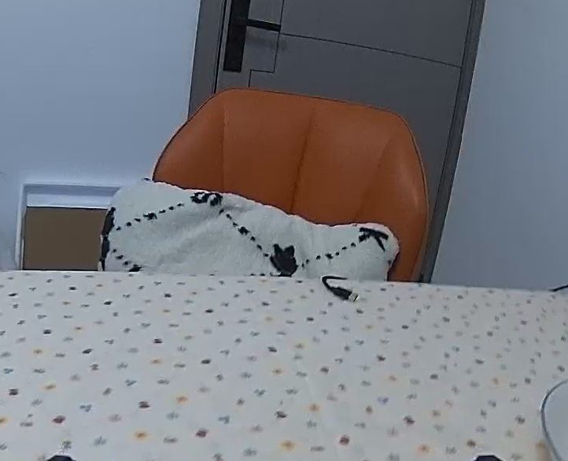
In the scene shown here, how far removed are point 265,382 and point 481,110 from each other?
157.6cm

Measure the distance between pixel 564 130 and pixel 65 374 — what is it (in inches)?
53.43

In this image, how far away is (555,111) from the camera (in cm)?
139.8

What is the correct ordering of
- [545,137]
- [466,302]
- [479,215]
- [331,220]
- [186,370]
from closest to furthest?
1. [186,370]
2. [466,302]
3. [331,220]
4. [545,137]
5. [479,215]

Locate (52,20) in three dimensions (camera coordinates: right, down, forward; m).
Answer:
(-0.650, -0.621, 1.513)

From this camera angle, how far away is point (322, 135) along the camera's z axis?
1.032 meters

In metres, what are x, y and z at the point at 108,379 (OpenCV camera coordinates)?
(-0.119, 0.098, 0.373)

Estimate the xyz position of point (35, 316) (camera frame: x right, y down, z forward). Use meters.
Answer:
(-0.202, 0.065, 0.442)

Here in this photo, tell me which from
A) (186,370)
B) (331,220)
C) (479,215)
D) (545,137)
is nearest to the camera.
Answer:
(186,370)

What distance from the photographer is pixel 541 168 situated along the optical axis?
1.445 meters

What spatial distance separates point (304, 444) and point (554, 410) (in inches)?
6.56

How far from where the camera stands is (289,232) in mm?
934

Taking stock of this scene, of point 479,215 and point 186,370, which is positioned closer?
point 186,370

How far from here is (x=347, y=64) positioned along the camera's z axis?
173.1cm

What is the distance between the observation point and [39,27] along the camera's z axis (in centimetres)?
151.0

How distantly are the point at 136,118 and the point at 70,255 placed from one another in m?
0.438

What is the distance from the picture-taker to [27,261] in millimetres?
1584

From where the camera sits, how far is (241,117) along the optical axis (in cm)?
103.3

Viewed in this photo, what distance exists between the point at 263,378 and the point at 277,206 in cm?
65.4

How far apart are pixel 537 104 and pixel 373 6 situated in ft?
1.882

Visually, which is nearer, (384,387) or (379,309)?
(384,387)

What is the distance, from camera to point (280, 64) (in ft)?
5.549

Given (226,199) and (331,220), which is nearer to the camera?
(226,199)
